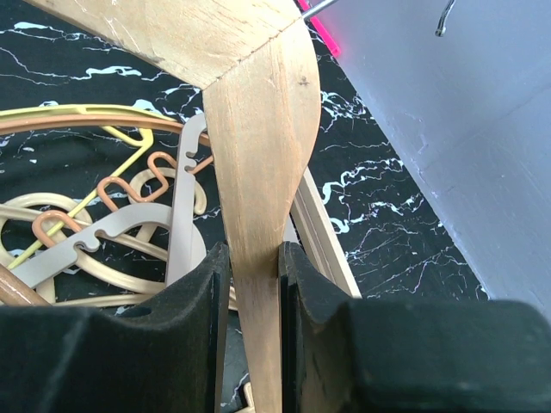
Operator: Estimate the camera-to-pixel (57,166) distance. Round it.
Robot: 27 centimetres
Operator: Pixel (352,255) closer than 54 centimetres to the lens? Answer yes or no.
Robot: yes
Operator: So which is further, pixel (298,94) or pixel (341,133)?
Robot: pixel (341,133)
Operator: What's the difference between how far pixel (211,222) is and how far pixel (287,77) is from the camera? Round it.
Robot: 19 centimetres
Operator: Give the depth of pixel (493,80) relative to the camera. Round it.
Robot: 41 centimetres
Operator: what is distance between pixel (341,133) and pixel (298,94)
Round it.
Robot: 36 centimetres
